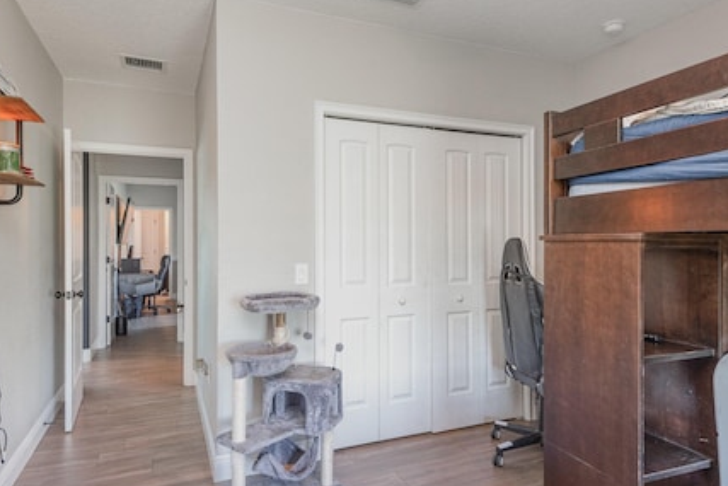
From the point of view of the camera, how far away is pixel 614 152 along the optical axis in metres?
1.52

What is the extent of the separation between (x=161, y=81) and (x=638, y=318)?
4050 mm

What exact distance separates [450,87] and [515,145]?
674 mm

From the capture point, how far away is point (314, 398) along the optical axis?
247 centimetres

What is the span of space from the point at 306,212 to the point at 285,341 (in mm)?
769

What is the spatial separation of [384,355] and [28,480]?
2.09 metres

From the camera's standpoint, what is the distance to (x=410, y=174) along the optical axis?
126 inches

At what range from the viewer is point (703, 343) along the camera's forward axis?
1680 millimetres

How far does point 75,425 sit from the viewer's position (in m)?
3.56

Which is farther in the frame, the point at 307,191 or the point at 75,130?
the point at 75,130

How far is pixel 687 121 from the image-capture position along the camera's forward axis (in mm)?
1315

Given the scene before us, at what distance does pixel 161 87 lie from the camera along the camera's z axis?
4295 millimetres

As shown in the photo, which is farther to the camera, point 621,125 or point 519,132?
point 519,132

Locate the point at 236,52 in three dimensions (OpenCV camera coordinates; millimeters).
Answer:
(-713, -1081, 2744)

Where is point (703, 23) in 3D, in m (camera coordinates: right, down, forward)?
(2.07, -1.34, 2.77)

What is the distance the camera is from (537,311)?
2.72m

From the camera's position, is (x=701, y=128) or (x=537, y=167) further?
(x=537, y=167)

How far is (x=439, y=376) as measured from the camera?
3.28m

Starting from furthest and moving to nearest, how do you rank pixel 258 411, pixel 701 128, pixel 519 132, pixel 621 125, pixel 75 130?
pixel 75 130 > pixel 519 132 > pixel 258 411 > pixel 621 125 > pixel 701 128

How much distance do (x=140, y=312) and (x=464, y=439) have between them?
711 centimetres

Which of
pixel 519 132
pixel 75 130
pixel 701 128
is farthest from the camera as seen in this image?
pixel 75 130

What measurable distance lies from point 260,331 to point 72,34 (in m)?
2.38

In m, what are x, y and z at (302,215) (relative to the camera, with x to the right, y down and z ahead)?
(-0.36, -0.16, 2.87)
